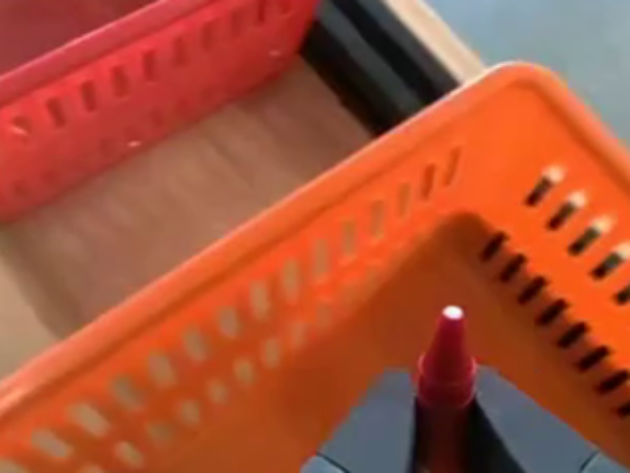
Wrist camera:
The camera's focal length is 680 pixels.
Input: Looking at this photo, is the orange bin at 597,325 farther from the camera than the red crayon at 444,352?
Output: yes
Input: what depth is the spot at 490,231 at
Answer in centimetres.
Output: roughly 16.4 cm
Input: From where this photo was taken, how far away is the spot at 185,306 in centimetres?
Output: roughly 11.2 cm
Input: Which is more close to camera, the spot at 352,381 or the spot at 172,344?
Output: the spot at 172,344
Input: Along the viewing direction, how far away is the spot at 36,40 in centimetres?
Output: roughly 19.5 cm
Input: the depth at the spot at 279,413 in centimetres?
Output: roughly 15.7 cm
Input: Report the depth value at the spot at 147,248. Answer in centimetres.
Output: roughly 17.3 cm
